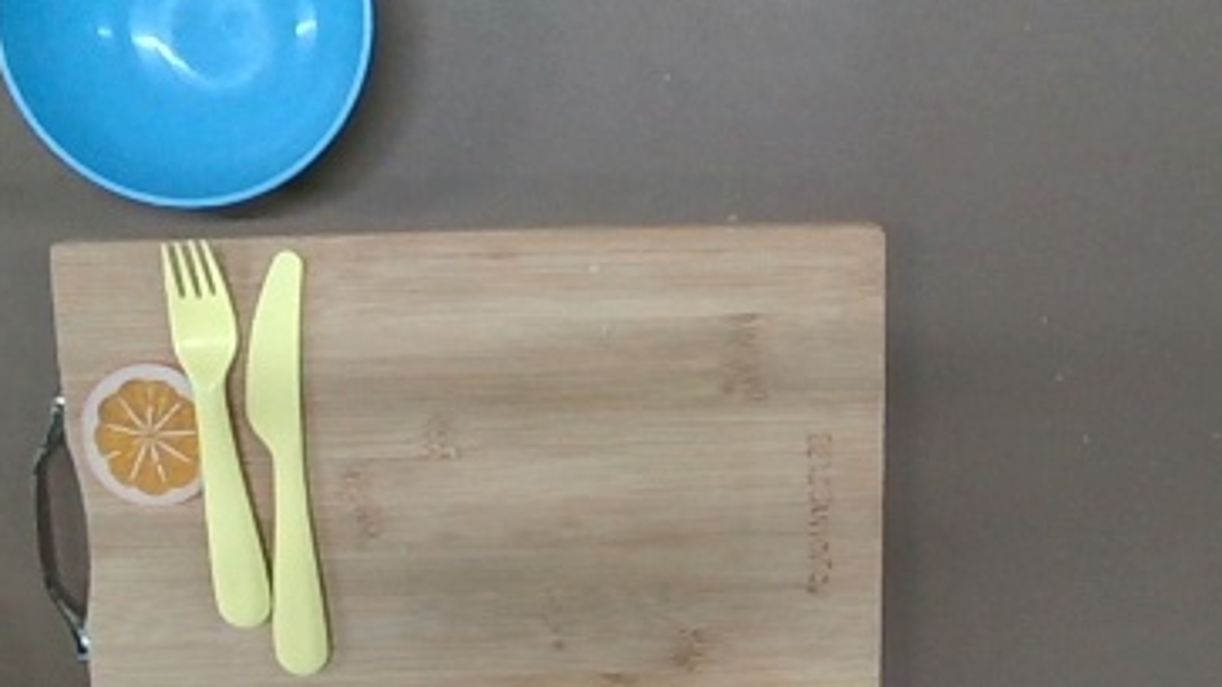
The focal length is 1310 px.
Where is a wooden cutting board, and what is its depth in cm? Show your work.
Pixel: (597, 446)
Edges: (90, 521), (881, 504)
Size in pixels = √((881 − 90)² + (521 − 504)²) = 791 px
Real size ≈ 32.5 cm
Depth = focal length × real size ÷ size in pixels = 1310 × 32.5 ÷ 791 = 53.8 cm
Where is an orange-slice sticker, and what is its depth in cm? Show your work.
Pixel: (139, 412)
Edges: (139, 365), (139, 503)
Size in pixels = 503 − 365 = 138 px
Real size ≈ 5.7 cm
Depth = focal length × real size ÷ size in pixels = 1310 × 5.7 ÷ 138 = 54.1 cm
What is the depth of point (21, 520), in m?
0.544
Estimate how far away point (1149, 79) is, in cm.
51.8
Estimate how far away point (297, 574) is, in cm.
53.3
